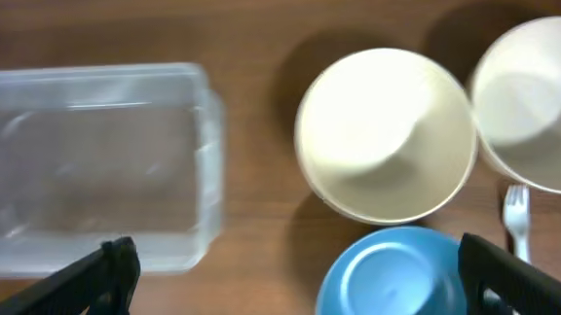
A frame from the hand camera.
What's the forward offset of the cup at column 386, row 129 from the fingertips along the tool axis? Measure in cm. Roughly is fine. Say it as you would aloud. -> twenty-seven centimetres
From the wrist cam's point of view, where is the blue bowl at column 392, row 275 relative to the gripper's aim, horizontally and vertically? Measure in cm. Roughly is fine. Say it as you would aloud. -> eleven centimetres right, twenty-one centimetres down
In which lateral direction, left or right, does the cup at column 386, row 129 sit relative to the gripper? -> right
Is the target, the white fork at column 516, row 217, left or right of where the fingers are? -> right
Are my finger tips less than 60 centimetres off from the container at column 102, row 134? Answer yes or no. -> yes
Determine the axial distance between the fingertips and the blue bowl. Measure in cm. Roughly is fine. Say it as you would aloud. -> eighteen centimetres
